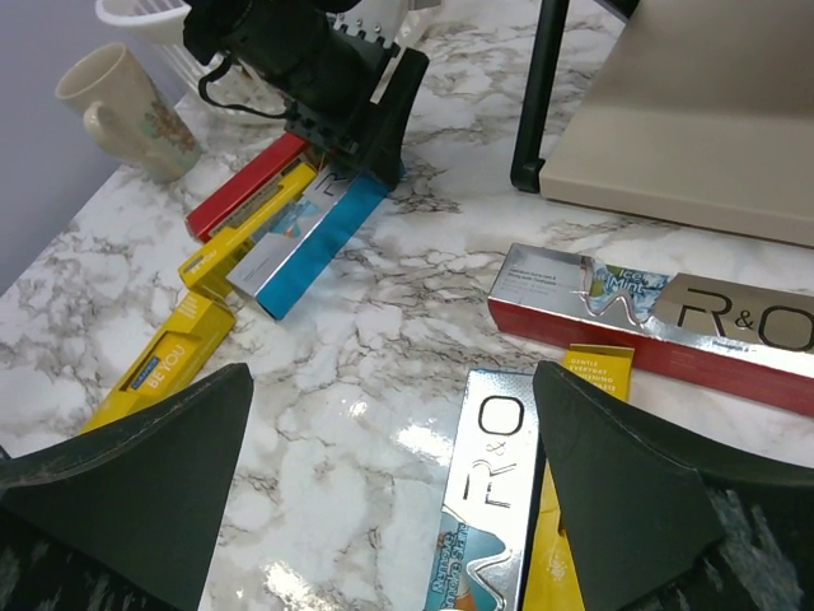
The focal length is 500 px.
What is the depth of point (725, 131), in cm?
34.3
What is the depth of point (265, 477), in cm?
36.1
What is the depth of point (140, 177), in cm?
66.6
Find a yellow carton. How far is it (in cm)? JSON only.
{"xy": [205, 270], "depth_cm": 45.0}
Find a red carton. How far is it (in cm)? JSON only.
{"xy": [252, 185], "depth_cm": 47.5}
